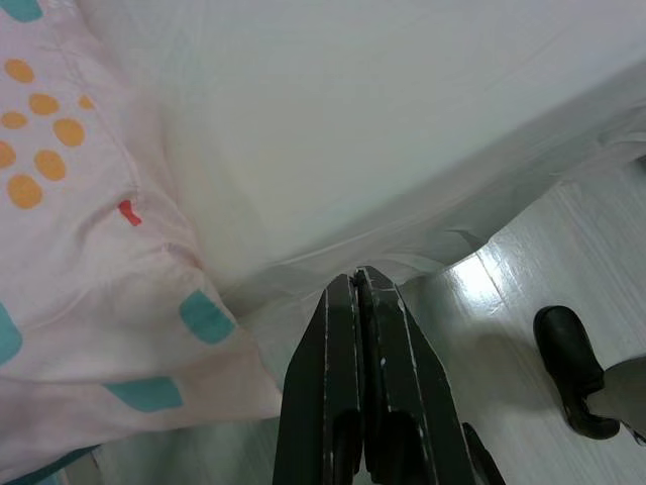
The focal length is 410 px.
[request] Which is the far one, pixel (x=43, y=208) or pixel (x=543, y=113)?
[reply] Probably pixel (x=543, y=113).
[request] More than 20 centimetres between the camera and pixel (x=268, y=17)? Answer yes or no.
[reply] Yes
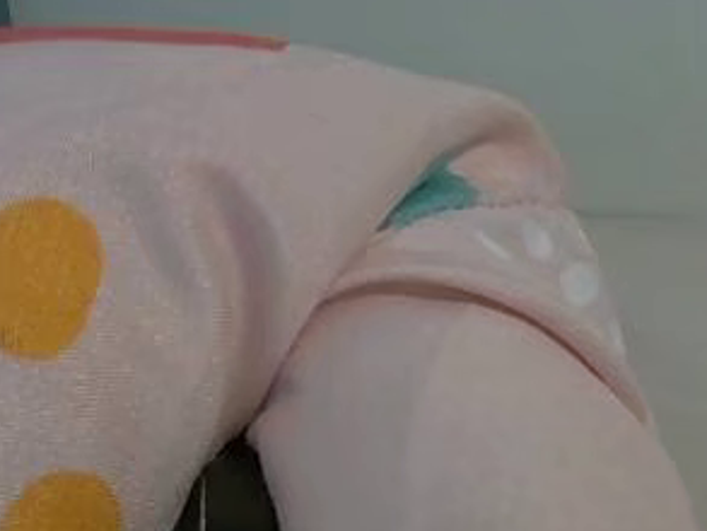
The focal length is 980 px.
[request] More than 5 centimetres between the camera and pixel (x=22, y=382)? Answer yes or no.
[reply] Yes
